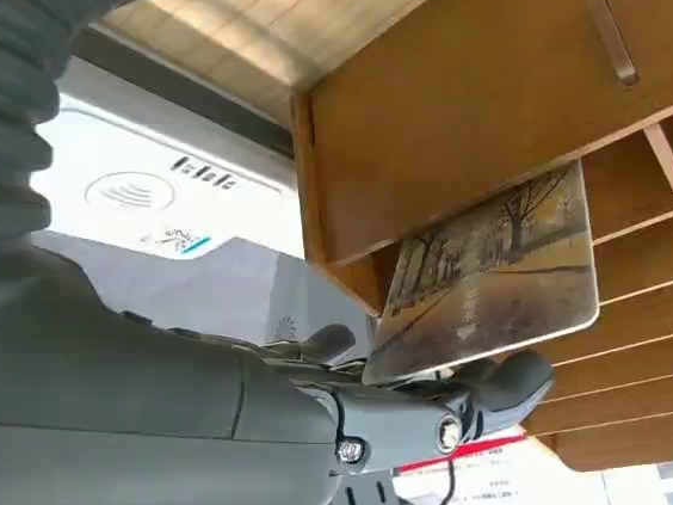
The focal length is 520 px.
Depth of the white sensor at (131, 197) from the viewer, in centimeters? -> 19 cm
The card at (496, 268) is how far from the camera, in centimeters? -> 12 cm
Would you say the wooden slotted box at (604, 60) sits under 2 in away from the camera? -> No
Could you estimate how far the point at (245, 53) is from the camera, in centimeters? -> 17 cm
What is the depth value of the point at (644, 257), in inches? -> 6 in
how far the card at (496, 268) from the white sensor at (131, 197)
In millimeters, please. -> 132 mm
